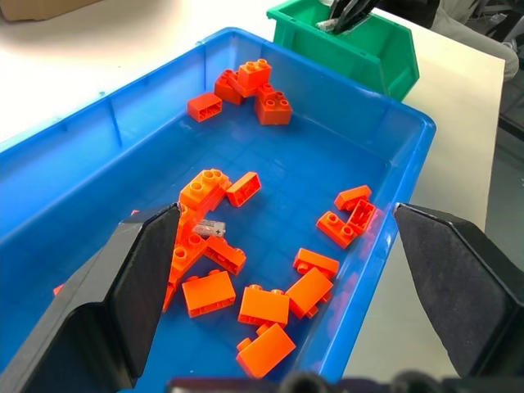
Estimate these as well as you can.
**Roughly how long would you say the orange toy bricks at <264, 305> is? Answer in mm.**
29 mm or so.

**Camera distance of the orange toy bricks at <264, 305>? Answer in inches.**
That's 8 in.

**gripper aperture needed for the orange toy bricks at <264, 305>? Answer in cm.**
Maybe 2 cm.

